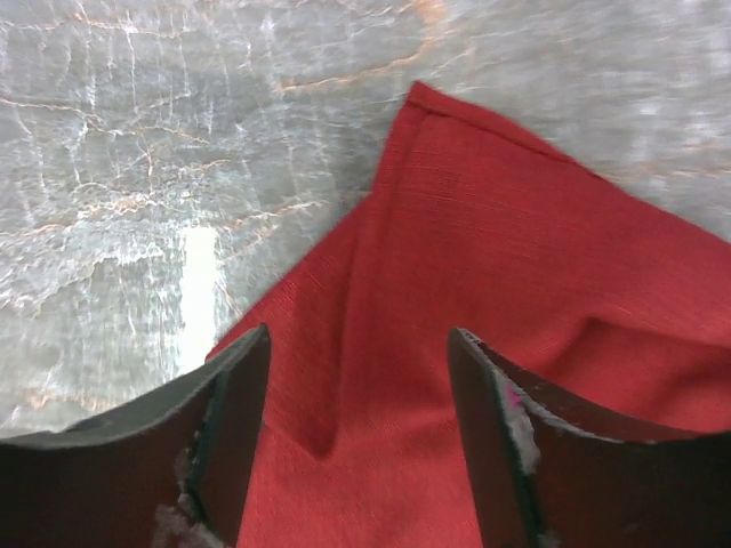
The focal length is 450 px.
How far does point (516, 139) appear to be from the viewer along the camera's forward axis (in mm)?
186

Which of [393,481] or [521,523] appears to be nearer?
[521,523]

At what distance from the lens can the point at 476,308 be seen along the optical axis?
177mm

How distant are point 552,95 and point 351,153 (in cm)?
8.9

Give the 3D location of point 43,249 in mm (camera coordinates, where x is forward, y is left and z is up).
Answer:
(190, 137, 11)

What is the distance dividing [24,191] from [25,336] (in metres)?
0.064

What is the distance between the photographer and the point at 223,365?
107mm

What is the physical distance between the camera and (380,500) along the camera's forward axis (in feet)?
0.656

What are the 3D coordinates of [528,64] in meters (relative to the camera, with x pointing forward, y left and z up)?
(0.186, -0.069, 0.089)

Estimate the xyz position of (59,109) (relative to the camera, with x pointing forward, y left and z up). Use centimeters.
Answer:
(18.0, 12.3, 6.8)

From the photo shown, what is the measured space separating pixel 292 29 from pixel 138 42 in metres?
0.062

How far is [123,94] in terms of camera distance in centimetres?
18.0

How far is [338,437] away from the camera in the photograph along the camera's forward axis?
182mm

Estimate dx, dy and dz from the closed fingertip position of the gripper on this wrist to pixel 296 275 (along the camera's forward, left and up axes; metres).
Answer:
(0.038, 0.026, 0.021)

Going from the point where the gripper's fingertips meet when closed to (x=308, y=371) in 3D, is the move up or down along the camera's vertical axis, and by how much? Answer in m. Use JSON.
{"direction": "down", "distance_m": 0.019}

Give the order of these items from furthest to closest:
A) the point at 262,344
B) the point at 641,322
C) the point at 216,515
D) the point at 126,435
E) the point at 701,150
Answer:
the point at 701,150 → the point at 641,322 → the point at 262,344 → the point at 216,515 → the point at 126,435

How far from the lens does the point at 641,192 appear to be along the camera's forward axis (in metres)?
0.199

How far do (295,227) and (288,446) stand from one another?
94 mm

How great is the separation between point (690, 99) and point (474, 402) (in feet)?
0.575

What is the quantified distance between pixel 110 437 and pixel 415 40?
0.178 metres

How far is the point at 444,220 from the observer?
17.8cm

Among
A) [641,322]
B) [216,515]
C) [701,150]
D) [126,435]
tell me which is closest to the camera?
[126,435]

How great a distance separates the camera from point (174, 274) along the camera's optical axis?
0.639 ft

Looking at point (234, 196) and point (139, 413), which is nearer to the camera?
point (139, 413)

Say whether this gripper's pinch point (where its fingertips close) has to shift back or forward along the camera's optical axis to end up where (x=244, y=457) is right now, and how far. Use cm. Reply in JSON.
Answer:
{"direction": "back", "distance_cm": 3.1}

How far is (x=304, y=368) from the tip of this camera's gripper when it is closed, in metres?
0.047

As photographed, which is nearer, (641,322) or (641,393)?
(641,322)
